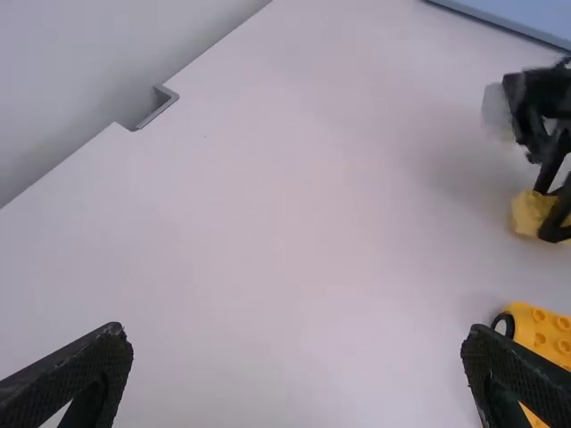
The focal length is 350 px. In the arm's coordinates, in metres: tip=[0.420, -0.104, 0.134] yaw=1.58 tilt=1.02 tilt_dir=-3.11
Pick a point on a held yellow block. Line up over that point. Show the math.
Held yellow block: pixel (531, 212)
Spot straight below the gripper: (305, 398)
Offset right in the image ≈ 0.186 m
Offset up in the image ≈ 0.131 m
Image right, in the arm's axes = (cos(yaw), sin(yaw)) = (cos(1.58), sin(1.58)) = (-0.009, 1.000)
Image up, in the arm's axes = (-sin(yaw), cos(yaw)) = (-1.000, -0.009)
Move = offset right × image right + offset up × image up = 0.186 × (-0.009, 1.000) + 0.131 × (-1.000, -0.009) = (-0.133, 0.185) m
Goal = tip + move = (0.420, -0.104) + (-0.133, 0.185) = (0.287, 0.081) m
Distance to move = √((-0.133)² + 0.185²) = 0.228 m
Lined up before moving (within 0.02 m)? 0.228 ≥ 0.02, so no
